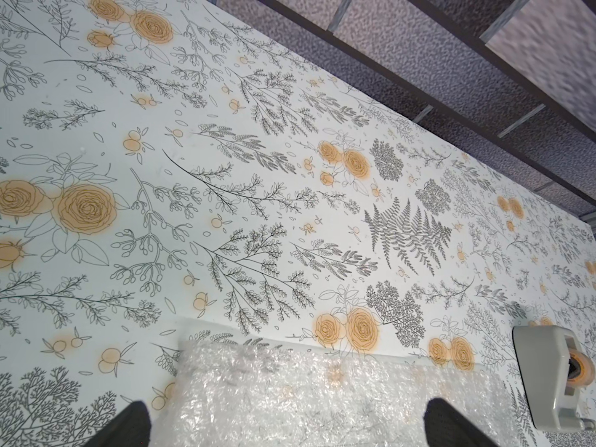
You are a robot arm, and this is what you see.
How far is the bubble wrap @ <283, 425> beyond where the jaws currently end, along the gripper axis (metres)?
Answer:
approximately 0.079 metres
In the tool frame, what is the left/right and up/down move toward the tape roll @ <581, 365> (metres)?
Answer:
0.353 metres to the right; 0.177 metres down
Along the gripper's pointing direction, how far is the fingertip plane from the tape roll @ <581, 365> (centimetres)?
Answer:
approximately 18.0 centimetres
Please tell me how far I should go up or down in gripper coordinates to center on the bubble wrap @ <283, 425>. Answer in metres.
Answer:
0.126 metres down
